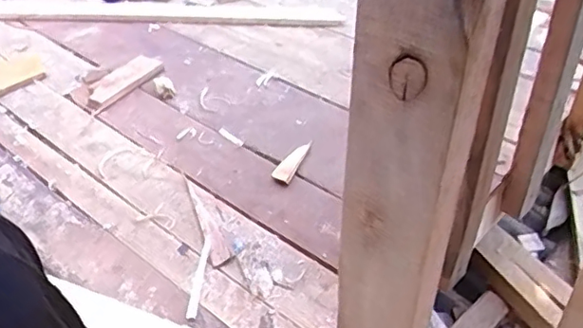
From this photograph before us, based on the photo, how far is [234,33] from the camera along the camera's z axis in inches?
54.16

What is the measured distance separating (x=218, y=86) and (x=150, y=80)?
13.4 centimetres

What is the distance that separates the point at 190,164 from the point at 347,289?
40.8 cm

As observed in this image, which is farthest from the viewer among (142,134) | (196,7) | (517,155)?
(196,7)

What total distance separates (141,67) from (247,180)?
16.62 inches

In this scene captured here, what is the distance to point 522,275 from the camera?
106.6 cm

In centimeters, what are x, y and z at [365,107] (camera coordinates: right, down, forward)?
(5.9, -4.5, 47.1)

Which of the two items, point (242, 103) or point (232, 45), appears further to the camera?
point (232, 45)

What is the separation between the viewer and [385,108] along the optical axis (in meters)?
0.45

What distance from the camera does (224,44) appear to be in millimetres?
1332

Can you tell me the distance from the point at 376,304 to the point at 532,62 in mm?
796

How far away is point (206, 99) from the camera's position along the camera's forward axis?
1091mm

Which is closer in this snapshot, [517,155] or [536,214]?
[517,155]

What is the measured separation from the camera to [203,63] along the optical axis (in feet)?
3.92

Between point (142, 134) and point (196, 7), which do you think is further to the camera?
point (196, 7)

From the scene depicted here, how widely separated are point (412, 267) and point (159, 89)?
740 millimetres

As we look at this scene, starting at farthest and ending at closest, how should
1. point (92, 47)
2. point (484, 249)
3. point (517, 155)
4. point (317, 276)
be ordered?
point (92, 47) > point (484, 249) > point (517, 155) > point (317, 276)

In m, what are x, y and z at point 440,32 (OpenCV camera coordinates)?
(0.098, -0.087, 0.390)

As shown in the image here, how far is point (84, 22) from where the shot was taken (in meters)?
1.35

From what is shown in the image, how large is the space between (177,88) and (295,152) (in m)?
0.32

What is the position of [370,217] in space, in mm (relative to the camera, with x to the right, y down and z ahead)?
(69, 47, 516)

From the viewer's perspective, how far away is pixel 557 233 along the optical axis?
4.123 ft

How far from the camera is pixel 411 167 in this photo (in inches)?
18.15
